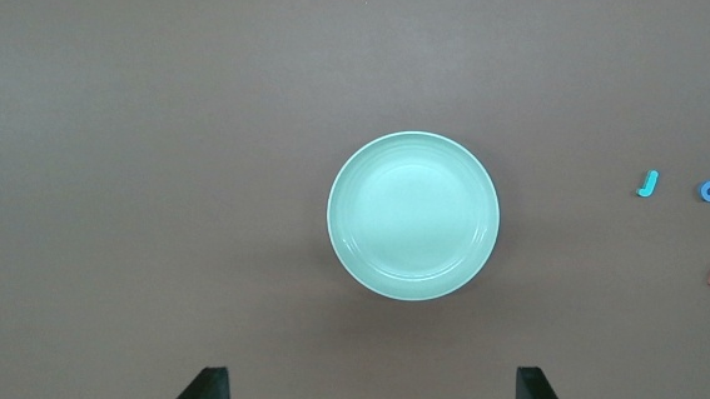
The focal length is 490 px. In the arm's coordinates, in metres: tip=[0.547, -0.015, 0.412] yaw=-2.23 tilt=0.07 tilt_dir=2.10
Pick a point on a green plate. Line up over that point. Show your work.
Green plate: at (413, 200)
Going straight down, the gripper lands at: (405, 192)
Offset right in the picture ≈ 0.010 m
Offset up in the picture ≈ -0.009 m
Picture right, in the arm's axes = (cos(yaw), sin(yaw)) = (cos(-2.23), sin(-2.23)) = (-0.612, -0.790)
Picture up, in the arm's axes = (-sin(yaw), cos(yaw)) = (0.790, -0.612)
Move = offset right × picture right + offset up × picture up = 0.010 × (-0.612, -0.790) + (-0.009) × (0.790, -0.612) = (-0.013, -0.002) m
New position = tip + move = (0.547, -0.015) + (-0.013, -0.002) = (0.534, -0.017) m
Length of the move = √((-0.013)² + (-0.002)²) = 0.013 m
Lined up before moving (within 0.02 m)? 0.013 < 0.02, so yes
